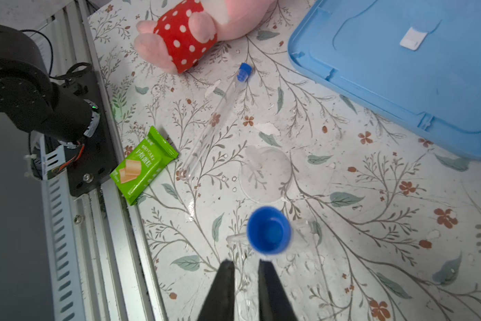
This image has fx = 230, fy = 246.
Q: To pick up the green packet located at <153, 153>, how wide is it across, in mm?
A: About 46 mm across.
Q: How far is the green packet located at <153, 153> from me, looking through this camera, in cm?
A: That's 28.7 cm.
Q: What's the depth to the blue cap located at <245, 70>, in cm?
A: Close to 29.8 cm.
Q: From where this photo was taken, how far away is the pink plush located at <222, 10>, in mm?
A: Close to 267 mm.
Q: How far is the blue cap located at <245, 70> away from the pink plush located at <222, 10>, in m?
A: Just about 0.069 m.
